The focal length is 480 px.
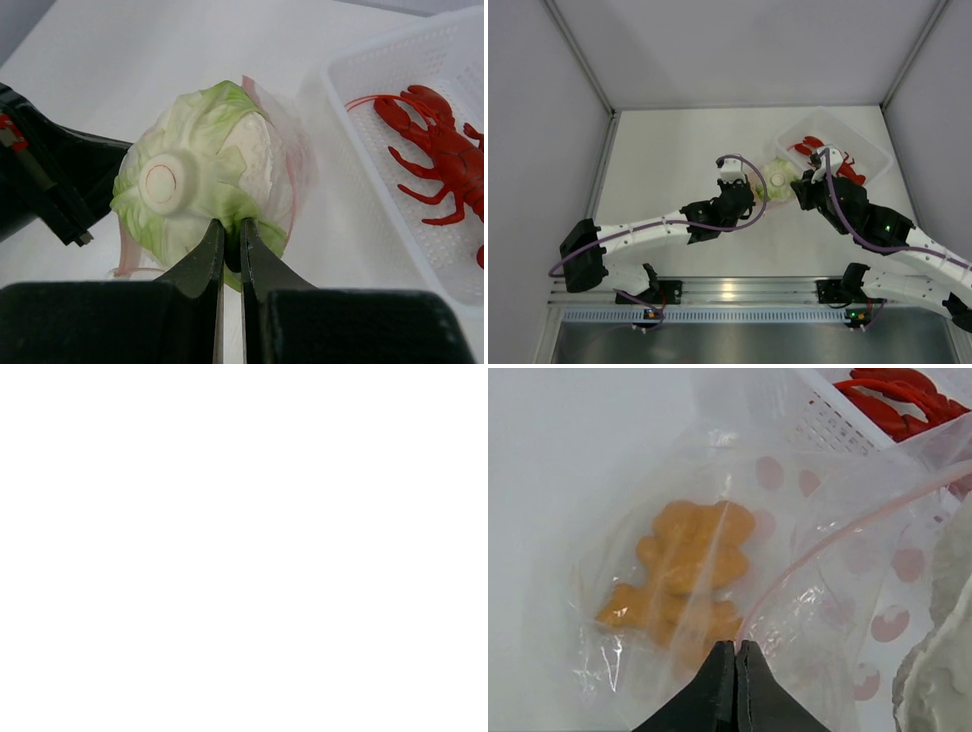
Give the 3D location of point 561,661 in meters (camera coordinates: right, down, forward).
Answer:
(-0.112, 0.074, 0.310)

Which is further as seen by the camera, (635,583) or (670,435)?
(670,435)

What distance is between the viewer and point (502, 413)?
37.6 cm

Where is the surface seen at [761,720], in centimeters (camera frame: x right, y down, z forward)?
(0.6, 3.1, 8.5)

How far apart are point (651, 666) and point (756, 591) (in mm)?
104

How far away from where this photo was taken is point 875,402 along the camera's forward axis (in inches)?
17.27

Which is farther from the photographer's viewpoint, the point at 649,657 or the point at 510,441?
the point at 510,441

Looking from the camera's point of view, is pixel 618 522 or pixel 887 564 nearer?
pixel 618 522

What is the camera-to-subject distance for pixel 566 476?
367mm

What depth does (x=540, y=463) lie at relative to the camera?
36.6 cm

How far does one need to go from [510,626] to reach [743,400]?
27.7 centimetres

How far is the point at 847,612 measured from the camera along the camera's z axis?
15.51 inches

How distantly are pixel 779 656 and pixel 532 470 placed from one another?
0.235m

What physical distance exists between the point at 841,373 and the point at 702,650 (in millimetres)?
300

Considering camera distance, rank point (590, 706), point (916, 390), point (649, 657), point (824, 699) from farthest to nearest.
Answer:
point (916, 390) > point (824, 699) > point (649, 657) > point (590, 706)

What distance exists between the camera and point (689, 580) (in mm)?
353

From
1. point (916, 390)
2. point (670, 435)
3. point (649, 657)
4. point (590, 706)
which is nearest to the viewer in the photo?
point (590, 706)

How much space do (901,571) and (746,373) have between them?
23.1 centimetres

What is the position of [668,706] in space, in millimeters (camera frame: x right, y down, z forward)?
(-12, 31, 91)

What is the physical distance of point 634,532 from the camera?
0.362m

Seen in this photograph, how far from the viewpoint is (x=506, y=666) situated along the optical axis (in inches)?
11.83

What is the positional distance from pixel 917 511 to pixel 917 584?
6.9cm

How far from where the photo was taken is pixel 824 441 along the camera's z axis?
38.7cm
